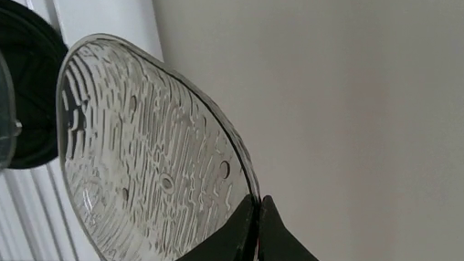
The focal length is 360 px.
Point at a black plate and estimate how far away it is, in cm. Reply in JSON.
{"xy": [34, 50], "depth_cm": 29.0}
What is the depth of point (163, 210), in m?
0.183
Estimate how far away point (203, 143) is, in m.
0.166
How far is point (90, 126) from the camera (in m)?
0.190
